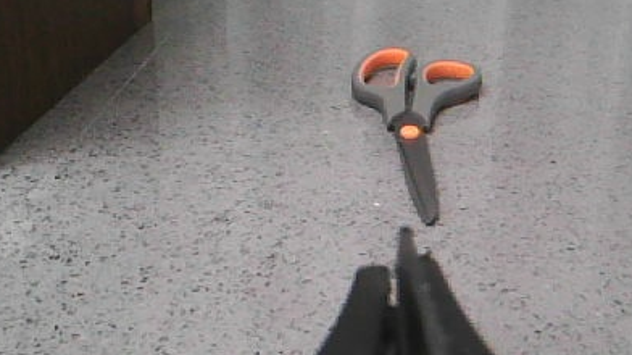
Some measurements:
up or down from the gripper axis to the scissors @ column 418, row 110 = down
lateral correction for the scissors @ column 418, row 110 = right
